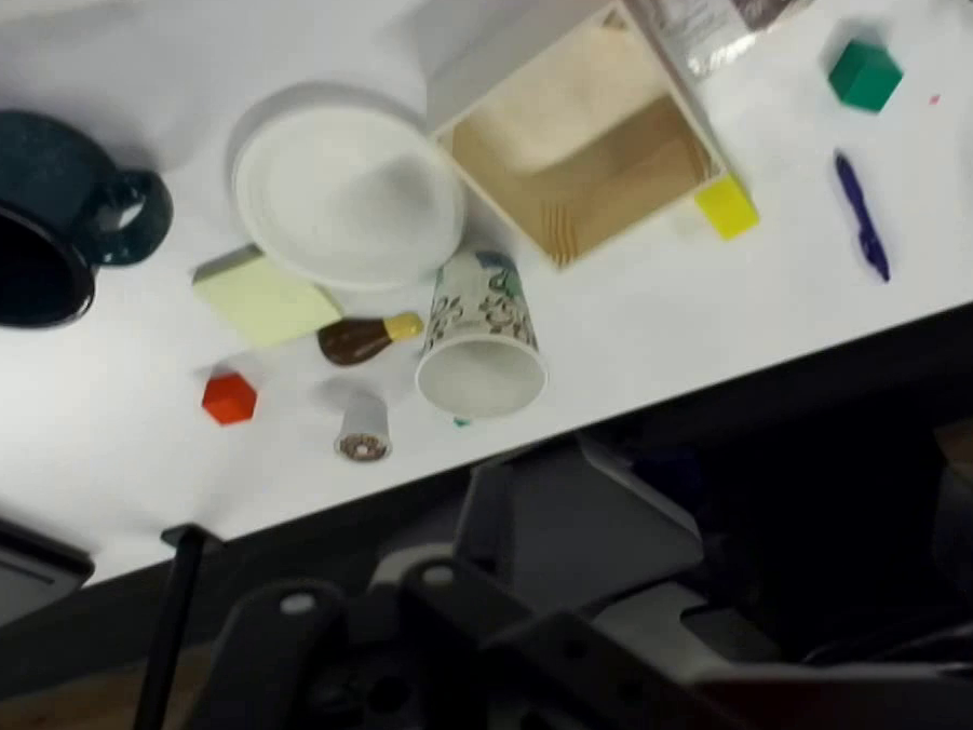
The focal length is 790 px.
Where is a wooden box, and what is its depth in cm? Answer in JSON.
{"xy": [566, 118], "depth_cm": 51.1}
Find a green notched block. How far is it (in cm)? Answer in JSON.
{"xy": [863, 77], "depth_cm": 48.1}
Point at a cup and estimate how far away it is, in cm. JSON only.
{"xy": [28, 253], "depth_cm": 48.8}
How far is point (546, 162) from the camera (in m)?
0.53
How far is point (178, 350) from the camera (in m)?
0.64
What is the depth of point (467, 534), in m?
0.13
